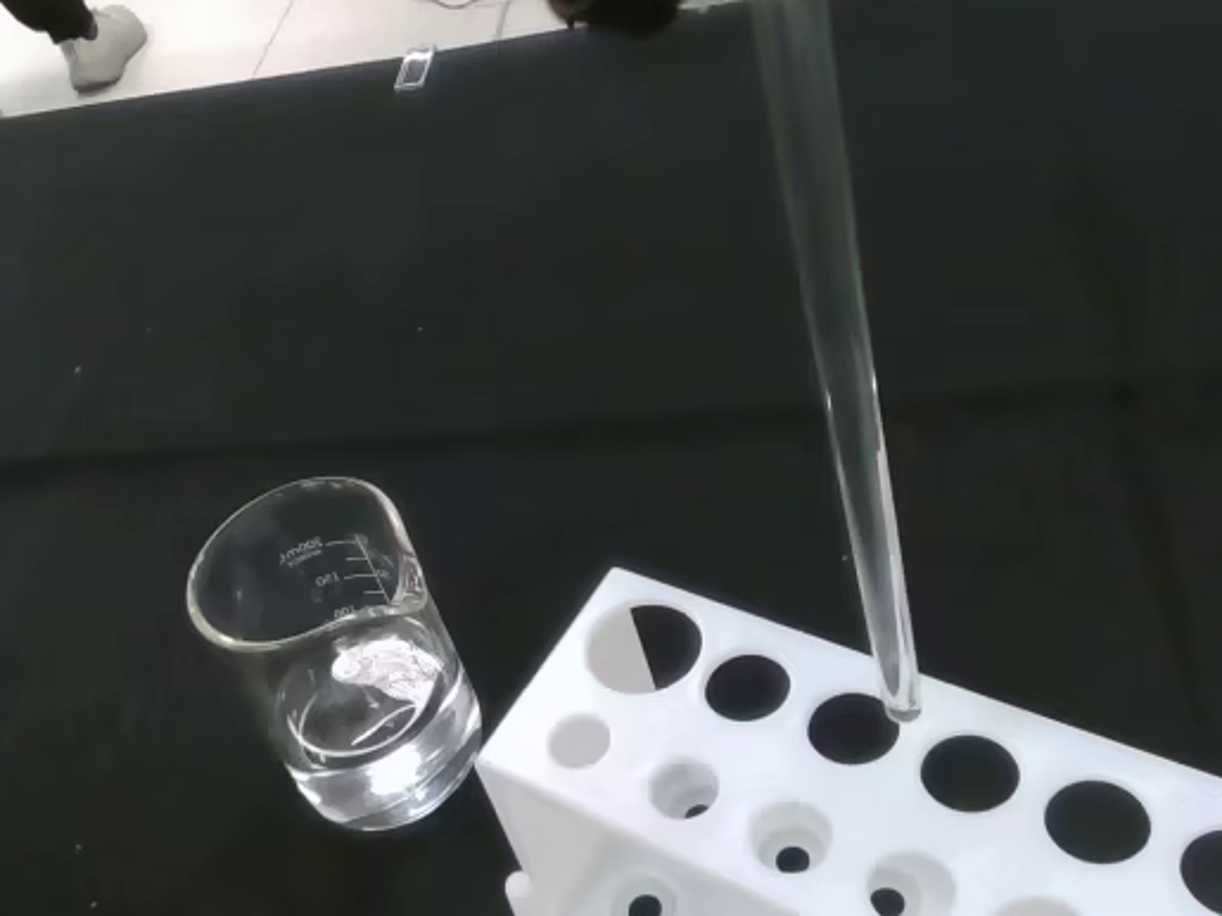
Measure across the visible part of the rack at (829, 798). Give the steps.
Actual span ≈ 15.0 cm
Opposite edges: (487, 741), (1116, 741)
Span in pixels = 1116 − 487 = 629 px
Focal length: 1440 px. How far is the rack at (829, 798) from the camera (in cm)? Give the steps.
Distance from the camera = focal length × actual span ÷ span in pixels = 1440 × 15.0 ÷ 629 = 34.3 cm
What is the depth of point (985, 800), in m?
0.341
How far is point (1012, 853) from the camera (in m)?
0.319
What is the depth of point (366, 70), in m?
0.893
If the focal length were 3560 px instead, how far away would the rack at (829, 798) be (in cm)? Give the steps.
Distance from the camera = focal length × actual span ÷ span in pixels = 3560 × 15.0 ÷ 629 = 84.9 cm
